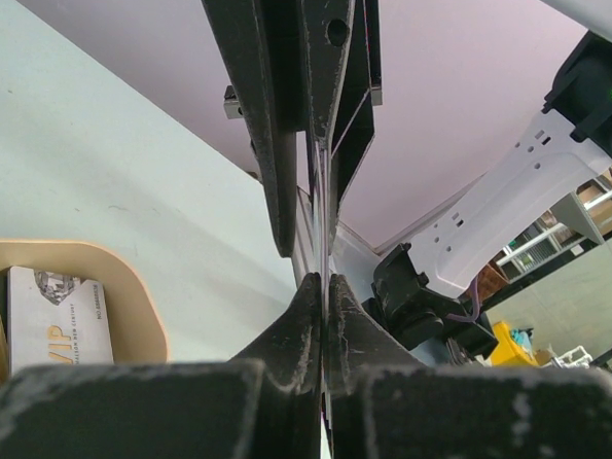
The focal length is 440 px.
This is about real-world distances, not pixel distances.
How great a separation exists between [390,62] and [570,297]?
152.36 inches

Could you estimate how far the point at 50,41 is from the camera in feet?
1.455

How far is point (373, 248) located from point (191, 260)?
20.79 inches

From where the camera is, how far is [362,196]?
79.2 centimetres

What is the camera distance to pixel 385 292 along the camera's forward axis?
477 mm

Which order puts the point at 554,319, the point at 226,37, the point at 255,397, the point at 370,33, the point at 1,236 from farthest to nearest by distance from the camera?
the point at 554,319 > the point at 1,236 > the point at 370,33 > the point at 226,37 > the point at 255,397

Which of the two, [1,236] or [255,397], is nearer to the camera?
[255,397]

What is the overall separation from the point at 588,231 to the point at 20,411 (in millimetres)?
1148

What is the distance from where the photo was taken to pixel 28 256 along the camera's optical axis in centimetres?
25.2

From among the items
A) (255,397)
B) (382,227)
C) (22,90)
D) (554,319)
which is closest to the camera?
(255,397)

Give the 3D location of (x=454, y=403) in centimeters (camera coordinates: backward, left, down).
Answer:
(-3.1, -1.1, 1.2)

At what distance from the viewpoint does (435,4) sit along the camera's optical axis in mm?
580

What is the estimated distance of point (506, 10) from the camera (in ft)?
1.960

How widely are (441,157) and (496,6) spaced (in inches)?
9.81

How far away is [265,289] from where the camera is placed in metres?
0.482

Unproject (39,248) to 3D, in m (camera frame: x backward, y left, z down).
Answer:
(-0.252, 0.147, 0.010)

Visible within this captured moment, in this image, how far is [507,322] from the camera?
12.656 feet

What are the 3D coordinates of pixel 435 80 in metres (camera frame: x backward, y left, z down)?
(-0.657, -0.197, -0.226)

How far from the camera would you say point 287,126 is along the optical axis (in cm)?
17.1

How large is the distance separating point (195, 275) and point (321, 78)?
0.924ft

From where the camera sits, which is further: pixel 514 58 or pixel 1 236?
pixel 514 58

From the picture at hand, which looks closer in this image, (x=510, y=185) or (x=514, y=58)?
(x=510, y=185)

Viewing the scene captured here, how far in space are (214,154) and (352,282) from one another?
28.1 centimetres
